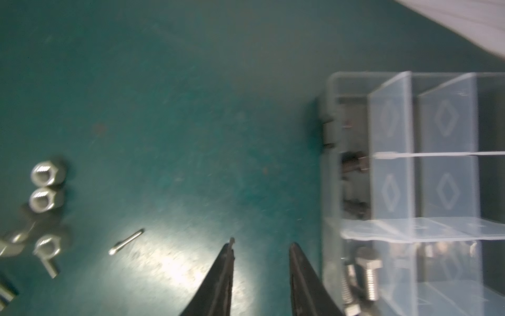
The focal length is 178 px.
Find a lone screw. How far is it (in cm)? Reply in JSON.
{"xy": [125, 241], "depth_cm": 20.4}
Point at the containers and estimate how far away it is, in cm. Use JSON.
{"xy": [396, 163], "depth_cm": 17.2}
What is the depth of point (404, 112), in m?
0.160
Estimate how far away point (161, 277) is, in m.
0.205
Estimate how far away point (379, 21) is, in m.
0.229
